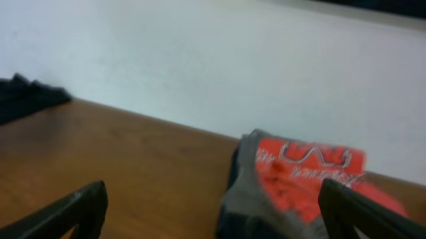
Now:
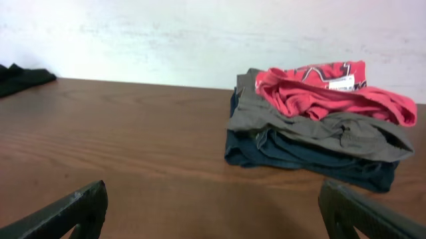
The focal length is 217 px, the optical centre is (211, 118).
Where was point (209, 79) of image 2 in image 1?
[215, 125]
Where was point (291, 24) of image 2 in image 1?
[302, 93]
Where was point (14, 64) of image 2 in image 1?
[34, 81]
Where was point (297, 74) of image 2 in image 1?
[299, 150]
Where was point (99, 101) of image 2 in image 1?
[107, 136]
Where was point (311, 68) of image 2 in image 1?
[314, 148]
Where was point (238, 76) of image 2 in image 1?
[243, 136]
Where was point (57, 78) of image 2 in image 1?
[72, 99]
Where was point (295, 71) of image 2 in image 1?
[298, 146]
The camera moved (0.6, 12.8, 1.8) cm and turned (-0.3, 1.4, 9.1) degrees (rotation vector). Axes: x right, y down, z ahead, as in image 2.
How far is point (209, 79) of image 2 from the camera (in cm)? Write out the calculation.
In image 1: (215, 125)
Lens distortion: small
Corrected for the turn = (215, 125) rotated by (0.3, -1.4, -9.1) degrees = (211, 124)
Shift in y = 124 - 79 = 45 px
Pixels from centre = 124 - 118 = 6 px
Depth = (focal length * move down - pixels from centre * move ahead) / shift = (217 * 12.8 - 6 * 1.8) / 45 = (2777.6 - 10.8) / 45 = 2766.8 / 45 = 61.5 cm
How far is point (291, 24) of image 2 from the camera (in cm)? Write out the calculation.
In image 1: (302, 93)
Lens distortion: small
Corrected for the turn = (302, 93) rotated by (0.3, -1.4, -9.1) degrees = (291, 79)
Shift in y = 79 - 24 = 55 px
Pixels from centre = 79 - 118 = -39 px
Depth = (focal length * move down - pixels from centre * move ahead) / shift = (217 * 12.8 - (-39) * 1.8) / 55 = (2777.6 - (-70.2)) / 55 = 2847.8 / 55 = 51.8 cm
